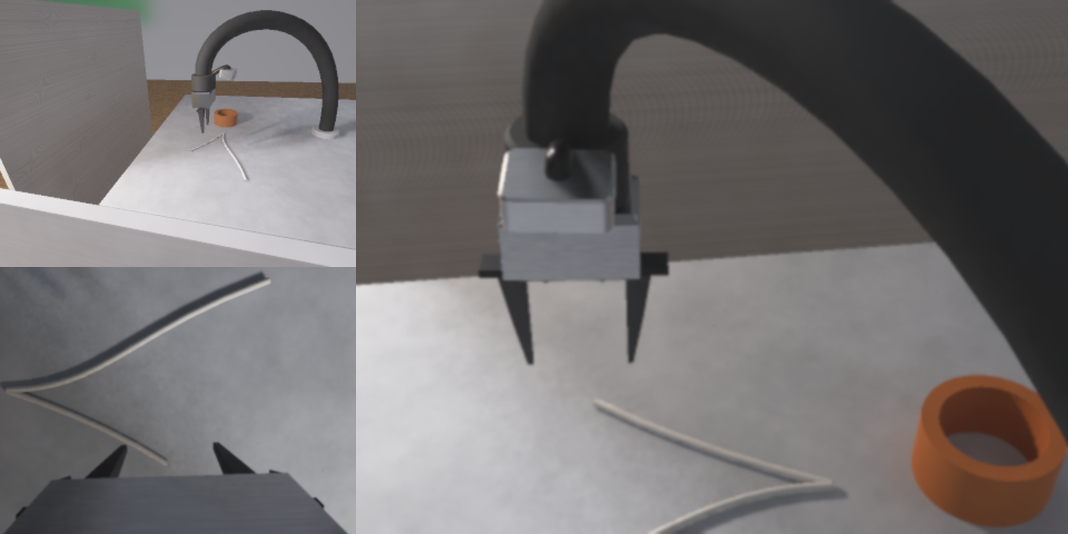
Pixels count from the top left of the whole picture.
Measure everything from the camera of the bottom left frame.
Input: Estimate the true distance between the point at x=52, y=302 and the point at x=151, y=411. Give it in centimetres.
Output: 15.6 cm
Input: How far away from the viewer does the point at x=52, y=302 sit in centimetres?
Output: 24.1 cm
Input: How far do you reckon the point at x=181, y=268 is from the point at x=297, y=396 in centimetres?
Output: 19.0 cm
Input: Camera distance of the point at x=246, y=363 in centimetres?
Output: 26.1 cm
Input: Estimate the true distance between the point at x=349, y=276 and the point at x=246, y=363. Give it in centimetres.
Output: 14.2 cm
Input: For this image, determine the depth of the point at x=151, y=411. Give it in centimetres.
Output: 26.5 cm
